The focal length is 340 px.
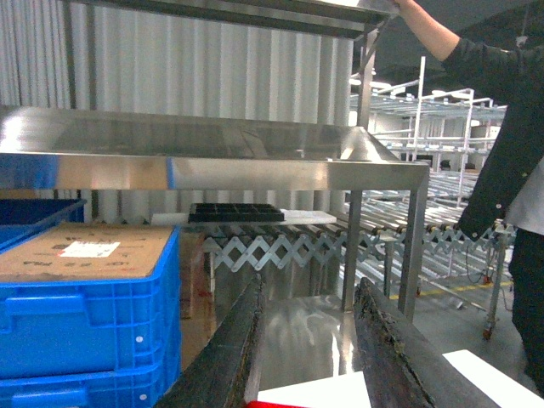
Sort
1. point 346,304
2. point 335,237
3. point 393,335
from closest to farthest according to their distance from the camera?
point 393,335 → point 346,304 → point 335,237

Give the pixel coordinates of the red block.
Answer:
[259,405]

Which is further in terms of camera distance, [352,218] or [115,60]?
[115,60]

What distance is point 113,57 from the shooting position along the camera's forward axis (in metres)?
1.913

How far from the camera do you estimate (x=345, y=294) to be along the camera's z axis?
1.462 metres

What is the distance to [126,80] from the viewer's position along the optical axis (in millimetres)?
1946

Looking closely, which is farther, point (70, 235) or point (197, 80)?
point (197, 80)

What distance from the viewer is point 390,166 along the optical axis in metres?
0.987

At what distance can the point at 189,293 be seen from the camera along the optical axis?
103.4 centimetres

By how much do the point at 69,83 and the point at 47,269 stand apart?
65.32 inches

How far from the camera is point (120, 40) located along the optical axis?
6.294 feet

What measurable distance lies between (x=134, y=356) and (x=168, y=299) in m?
0.131

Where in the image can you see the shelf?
[213,156]

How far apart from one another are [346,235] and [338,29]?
929 millimetres

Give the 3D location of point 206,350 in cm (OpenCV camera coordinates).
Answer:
(-1.5, 2.9, 7.1)

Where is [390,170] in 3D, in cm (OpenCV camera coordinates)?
(32.9, -12.3, 99.1)

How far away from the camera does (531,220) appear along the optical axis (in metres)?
0.899

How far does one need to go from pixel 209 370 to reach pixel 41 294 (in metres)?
0.566

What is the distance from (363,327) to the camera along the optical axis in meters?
0.090
